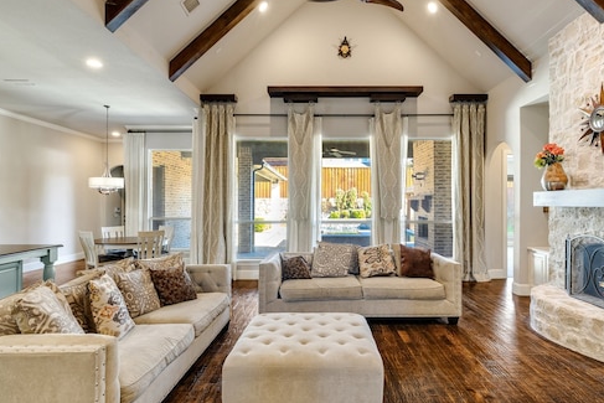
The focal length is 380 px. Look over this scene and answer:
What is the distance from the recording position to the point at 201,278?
12.9 feet

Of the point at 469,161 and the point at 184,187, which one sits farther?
the point at 184,187

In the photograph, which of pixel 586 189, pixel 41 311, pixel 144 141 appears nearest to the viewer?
pixel 41 311

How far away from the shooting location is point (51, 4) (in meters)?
3.24

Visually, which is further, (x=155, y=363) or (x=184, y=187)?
(x=184, y=187)

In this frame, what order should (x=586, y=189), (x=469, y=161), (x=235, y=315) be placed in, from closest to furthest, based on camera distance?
1. (x=586, y=189)
2. (x=235, y=315)
3. (x=469, y=161)

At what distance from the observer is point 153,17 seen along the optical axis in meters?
4.31

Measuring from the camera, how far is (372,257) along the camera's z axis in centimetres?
448

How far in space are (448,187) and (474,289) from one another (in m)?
1.87

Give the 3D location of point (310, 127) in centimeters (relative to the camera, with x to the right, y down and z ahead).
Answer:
(16, -125, 650)

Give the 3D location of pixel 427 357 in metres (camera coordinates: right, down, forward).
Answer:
(1.09, 1.35, 3.18)

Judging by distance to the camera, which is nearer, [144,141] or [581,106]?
[581,106]

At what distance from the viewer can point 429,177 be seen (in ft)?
21.8

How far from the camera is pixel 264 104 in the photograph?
666 centimetres

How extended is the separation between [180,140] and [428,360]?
651 cm

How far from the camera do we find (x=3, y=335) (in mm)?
2016

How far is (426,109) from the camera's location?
650 centimetres

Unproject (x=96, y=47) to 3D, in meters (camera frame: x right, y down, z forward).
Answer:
(-2.09, -1.56, 4.11)

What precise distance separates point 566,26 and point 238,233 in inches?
219

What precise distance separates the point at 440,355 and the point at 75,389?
272cm

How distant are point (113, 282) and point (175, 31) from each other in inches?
128

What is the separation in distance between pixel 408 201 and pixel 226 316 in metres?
3.98

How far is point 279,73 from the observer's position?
6.61 metres
